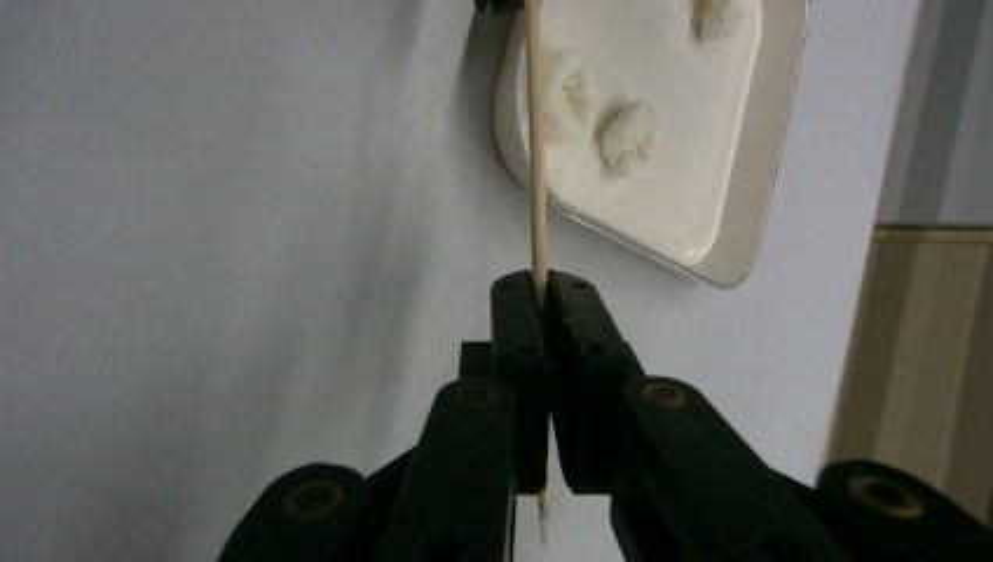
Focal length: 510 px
In the robot's view, is the crumbly white ball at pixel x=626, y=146 narrower than 0.04 m?
=> yes
Along the camera's axes, how far is it from the white tray at pixel x=685, y=211 to the crumbly white ball at pixel x=626, y=146 in each of left/right, up/down and forward/back? Use m.
=> 0.035 m to the left; 0.015 m up; 0.044 m back
